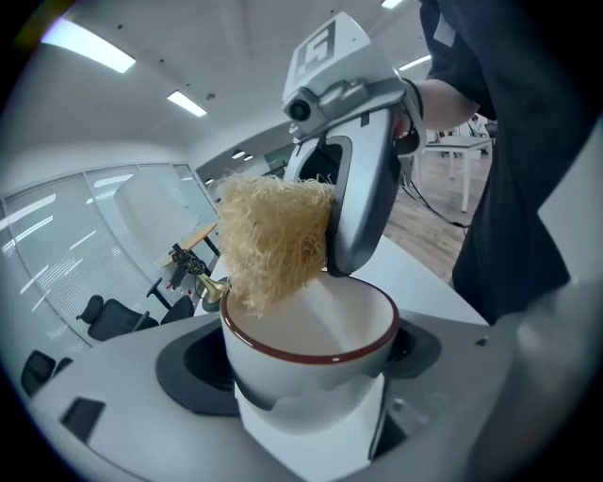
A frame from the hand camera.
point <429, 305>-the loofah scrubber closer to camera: The loofah scrubber
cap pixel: No cap in view
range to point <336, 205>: 8.7cm
